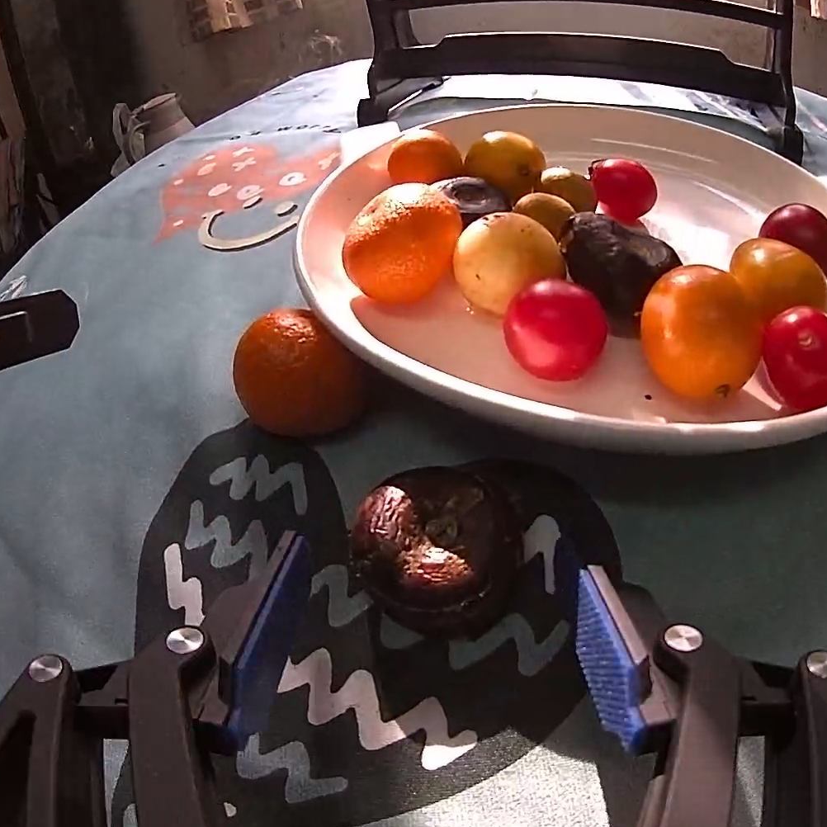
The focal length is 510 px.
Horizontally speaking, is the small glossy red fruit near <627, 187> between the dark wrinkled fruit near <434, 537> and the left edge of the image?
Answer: no
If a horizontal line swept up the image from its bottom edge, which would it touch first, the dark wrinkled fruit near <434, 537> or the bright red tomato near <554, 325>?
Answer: the dark wrinkled fruit
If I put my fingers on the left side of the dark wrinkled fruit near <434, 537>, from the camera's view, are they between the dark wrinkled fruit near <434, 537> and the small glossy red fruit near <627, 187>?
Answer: no
